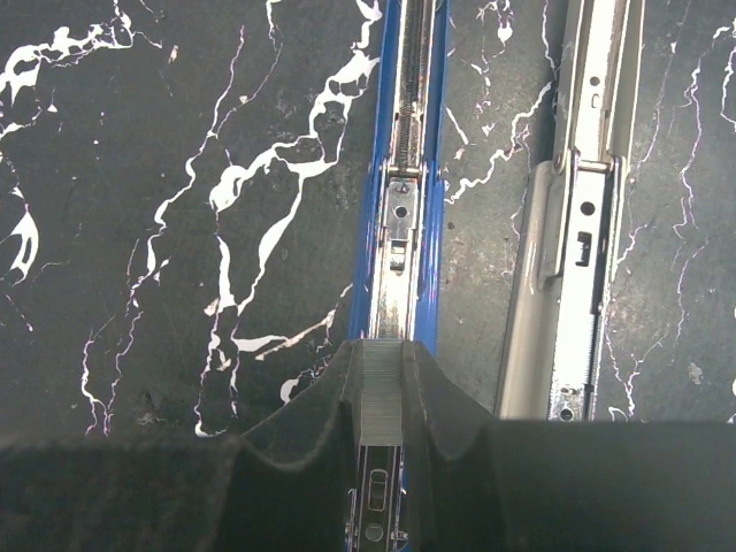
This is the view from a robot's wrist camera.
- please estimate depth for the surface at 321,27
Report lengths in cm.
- 21.1 cm.
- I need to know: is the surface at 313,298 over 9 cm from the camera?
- Yes.
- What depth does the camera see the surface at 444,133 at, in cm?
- 20.3 cm.
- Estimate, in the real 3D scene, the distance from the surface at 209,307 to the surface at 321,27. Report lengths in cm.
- 12.6 cm.
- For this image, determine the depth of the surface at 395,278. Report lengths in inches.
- 6.8 in.
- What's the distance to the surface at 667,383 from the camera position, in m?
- 0.186 m.
